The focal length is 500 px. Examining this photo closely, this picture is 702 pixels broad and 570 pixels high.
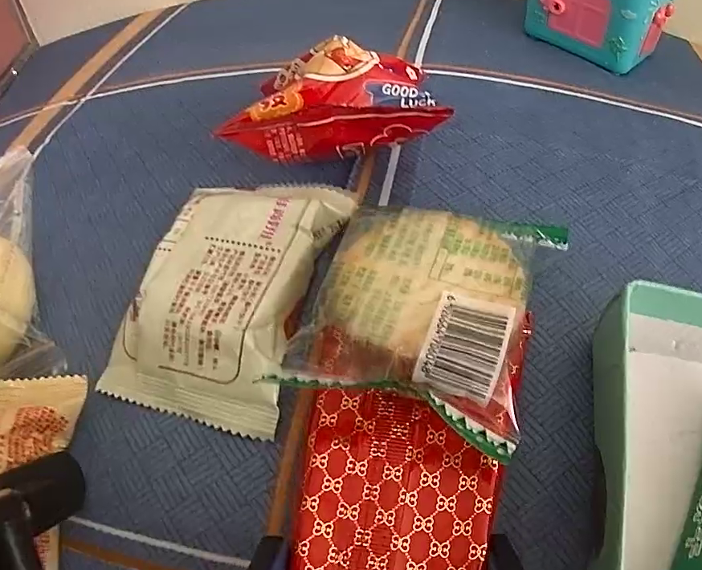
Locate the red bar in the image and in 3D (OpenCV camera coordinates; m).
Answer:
(394, 544), at (0.009, 0.055, 0.095)

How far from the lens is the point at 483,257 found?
0.129 meters

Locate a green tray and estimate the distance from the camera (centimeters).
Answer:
[611, 416], 10.5 centimeters

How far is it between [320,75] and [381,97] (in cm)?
2.1

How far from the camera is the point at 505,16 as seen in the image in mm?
286

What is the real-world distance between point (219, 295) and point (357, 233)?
1.74 inches

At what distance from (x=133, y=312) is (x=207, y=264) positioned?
0.028m

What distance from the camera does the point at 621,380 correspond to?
4.02 inches

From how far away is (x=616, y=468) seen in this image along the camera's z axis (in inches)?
3.68

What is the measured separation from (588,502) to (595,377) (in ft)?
0.117

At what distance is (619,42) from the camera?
8.92 inches

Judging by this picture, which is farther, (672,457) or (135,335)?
(135,335)

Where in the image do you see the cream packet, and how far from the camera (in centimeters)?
(218, 303), 14.0 centimeters

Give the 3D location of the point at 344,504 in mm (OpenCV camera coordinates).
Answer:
(-2, 49, 102)

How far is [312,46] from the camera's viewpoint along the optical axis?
0.854ft

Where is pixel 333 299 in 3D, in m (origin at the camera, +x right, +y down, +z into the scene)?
(-0.004, 0.004, 0.119)

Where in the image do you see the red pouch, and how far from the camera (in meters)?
(338, 103), 0.153 meters

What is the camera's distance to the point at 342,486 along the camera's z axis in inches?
4.13

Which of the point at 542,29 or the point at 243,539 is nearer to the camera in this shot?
the point at 243,539

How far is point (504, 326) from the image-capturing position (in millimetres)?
113

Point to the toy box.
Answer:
[603, 6]

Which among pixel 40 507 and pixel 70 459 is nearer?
pixel 40 507
